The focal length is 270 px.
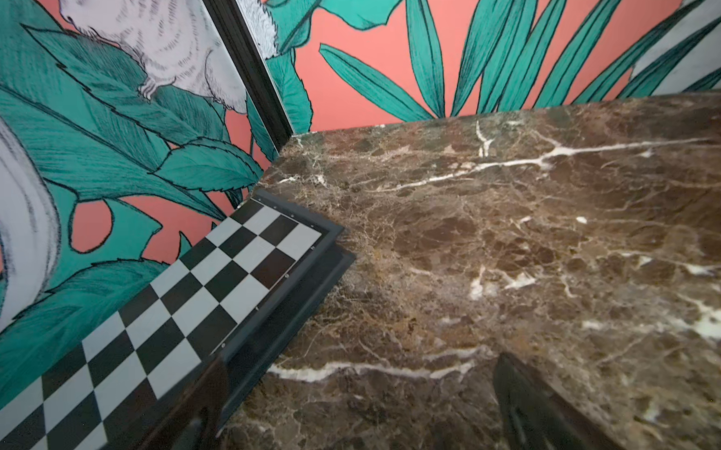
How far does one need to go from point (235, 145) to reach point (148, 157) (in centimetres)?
13.1

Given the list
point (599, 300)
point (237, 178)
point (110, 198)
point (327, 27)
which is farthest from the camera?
point (237, 178)

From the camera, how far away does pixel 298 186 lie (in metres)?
0.348

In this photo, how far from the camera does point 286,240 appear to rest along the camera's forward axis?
0.229 metres

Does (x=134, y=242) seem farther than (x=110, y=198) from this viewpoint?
Yes

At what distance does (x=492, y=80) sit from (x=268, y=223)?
0.328 metres

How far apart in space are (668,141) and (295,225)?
327mm

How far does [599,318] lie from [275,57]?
47.4 centimetres

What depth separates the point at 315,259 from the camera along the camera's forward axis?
8.06 inches

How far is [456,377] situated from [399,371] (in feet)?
0.108

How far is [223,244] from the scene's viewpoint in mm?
248

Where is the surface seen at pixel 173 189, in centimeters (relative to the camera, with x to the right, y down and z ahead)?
(-23.2, -4.1, 33.6)

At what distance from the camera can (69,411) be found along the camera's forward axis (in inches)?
6.91

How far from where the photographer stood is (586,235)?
201mm

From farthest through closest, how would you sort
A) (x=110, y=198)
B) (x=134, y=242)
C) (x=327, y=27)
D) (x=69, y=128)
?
(x=327, y=27) > (x=134, y=242) > (x=110, y=198) > (x=69, y=128)

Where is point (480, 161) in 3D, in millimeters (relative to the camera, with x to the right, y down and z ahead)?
(124, -62, 286)

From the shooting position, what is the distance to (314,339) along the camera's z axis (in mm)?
205

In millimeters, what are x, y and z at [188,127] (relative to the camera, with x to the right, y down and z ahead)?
(-225, -119, 351)

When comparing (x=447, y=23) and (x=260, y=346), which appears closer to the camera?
(x=260, y=346)

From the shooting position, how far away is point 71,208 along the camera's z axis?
0.823 feet

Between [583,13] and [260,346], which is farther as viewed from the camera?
[583,13]

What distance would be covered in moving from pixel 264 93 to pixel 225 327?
0.377 m

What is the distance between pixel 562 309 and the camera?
173mm
